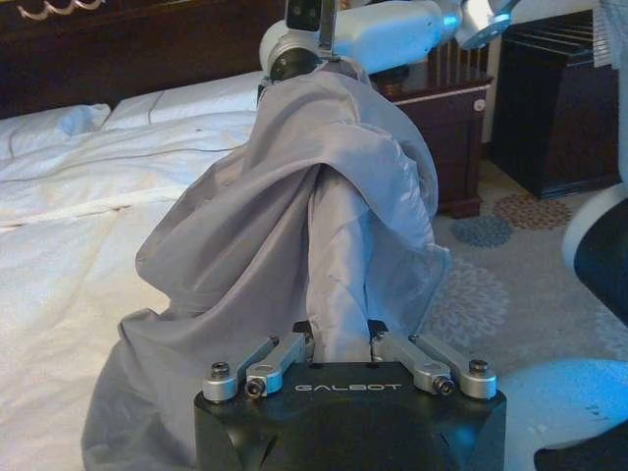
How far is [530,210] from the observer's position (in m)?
1.693

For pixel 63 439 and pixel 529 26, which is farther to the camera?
pixel 529 26

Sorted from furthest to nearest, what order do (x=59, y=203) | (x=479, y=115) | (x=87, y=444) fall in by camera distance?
(x=479, y=115) → (x=59, y=203) → (x=87, y=444)

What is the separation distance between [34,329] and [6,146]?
4.076 ft

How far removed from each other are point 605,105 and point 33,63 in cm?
240.0

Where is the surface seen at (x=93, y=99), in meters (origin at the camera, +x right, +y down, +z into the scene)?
(-1.035, -0.655, 1.779)

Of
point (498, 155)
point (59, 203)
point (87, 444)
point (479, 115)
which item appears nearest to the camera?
point (87, 444)

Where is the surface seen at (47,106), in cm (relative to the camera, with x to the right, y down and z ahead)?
(-124.9, -62.2, 177.6)

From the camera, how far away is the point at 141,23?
162.7cm

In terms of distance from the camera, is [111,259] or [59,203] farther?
[59,203]

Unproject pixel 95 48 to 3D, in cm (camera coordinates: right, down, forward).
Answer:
(-96.1, -83.5, 166.4)

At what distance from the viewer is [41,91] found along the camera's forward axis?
173.9 cm

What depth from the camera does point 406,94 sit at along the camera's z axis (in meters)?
1.429

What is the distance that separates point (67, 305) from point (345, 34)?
62.3 cm

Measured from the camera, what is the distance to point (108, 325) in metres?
0.601

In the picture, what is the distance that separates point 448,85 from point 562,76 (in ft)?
1.460

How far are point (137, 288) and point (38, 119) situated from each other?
4.820 ft

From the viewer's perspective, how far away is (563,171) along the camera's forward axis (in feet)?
5.510

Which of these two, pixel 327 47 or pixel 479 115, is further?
pixel 479 115

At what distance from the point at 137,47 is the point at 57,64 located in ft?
1.197

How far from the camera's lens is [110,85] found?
1754 mm

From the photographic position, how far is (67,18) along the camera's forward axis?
159.2 centimetres

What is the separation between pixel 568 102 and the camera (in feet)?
4.934
